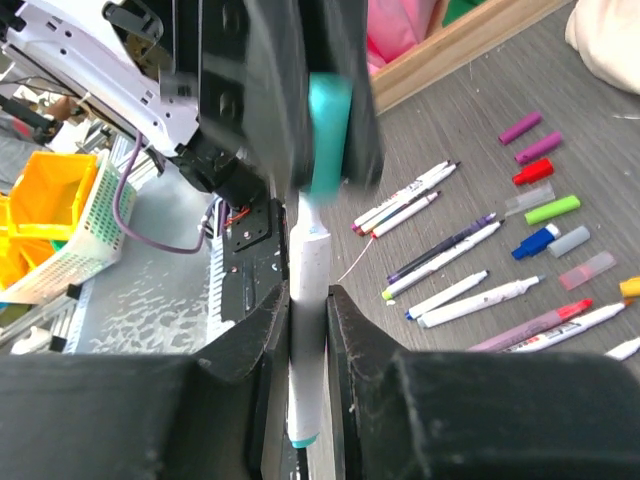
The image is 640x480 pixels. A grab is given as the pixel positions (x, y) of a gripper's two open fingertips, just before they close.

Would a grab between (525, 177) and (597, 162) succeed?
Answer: No

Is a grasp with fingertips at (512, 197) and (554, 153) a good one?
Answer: No

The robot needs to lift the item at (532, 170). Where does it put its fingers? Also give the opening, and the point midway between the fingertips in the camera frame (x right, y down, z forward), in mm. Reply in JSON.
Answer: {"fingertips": [[501, 181], [568, 169]], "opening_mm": 57, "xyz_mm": [206, -65, 367]}

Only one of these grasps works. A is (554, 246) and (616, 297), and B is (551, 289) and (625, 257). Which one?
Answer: B

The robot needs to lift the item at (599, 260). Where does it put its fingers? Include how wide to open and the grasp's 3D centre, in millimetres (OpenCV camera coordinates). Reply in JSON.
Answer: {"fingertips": [[552, 289], [621, 256]], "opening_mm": 53, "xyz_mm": [212, 22, 303]}

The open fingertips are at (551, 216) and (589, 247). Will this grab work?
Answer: No

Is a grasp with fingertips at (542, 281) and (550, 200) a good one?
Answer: No

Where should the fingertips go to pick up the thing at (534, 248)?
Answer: [[528, 233], [564, 264]]

